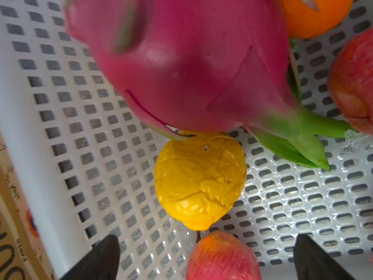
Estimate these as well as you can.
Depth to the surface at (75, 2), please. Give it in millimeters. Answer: 81 mm.
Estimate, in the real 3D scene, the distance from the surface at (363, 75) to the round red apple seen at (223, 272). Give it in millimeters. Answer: 143 mm.
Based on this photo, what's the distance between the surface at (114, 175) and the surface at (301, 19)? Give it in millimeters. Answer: 152 mm.
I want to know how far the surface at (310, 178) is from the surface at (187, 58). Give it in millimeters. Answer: 145 mm.
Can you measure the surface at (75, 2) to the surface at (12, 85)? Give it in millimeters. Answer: 75 mm.
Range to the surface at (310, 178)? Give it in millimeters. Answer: 156 mm.
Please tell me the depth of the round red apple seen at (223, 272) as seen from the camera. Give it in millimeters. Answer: 143 mm.
